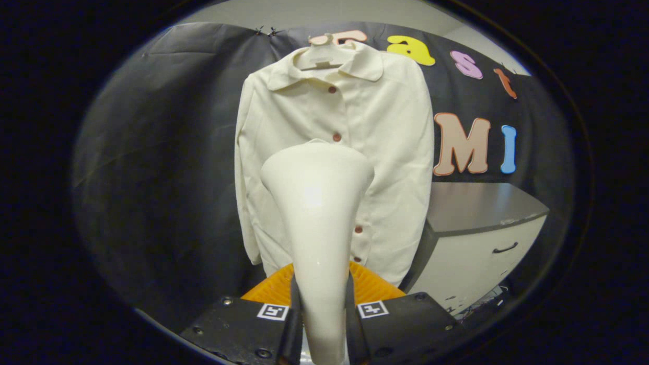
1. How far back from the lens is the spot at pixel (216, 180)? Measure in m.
Roughly 0.519 meters.
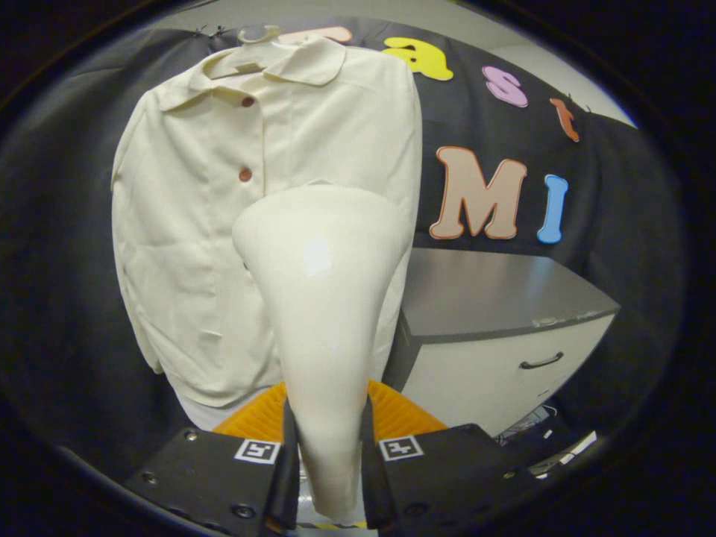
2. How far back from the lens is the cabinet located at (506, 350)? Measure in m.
Roughly 0.275 meters.
